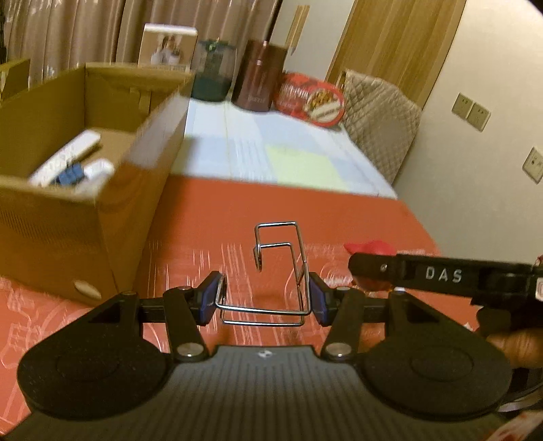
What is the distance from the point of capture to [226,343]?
0.647ft

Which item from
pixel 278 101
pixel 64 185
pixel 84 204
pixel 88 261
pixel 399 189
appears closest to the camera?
pixel 84 204

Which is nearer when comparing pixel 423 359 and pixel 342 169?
pixel 423 359

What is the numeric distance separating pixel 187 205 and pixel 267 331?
185 millimetres

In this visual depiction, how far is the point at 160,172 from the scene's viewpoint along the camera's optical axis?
268mm

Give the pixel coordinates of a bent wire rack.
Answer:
(263, 311)

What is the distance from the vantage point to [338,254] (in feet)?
1.058

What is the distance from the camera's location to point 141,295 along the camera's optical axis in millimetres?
205

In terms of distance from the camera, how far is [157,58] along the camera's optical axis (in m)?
0.471

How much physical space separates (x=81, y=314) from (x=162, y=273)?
3.63 inches

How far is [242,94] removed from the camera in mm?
607

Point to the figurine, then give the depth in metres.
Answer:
(373, 248), 0.193 metres

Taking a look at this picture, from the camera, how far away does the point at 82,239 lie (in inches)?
4.75

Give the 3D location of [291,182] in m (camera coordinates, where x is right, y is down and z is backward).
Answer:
(0.043, -0.055, -0.420)

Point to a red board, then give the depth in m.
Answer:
(305, 210), 0.375 m

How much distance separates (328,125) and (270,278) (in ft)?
1.810

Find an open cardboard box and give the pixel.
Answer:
[51, 224]

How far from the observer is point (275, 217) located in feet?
1.125

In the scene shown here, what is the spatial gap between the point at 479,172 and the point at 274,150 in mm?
771

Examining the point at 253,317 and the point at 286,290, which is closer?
the point at 253,317

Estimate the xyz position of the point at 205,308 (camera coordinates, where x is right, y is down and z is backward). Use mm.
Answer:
(-26, 40, -101)
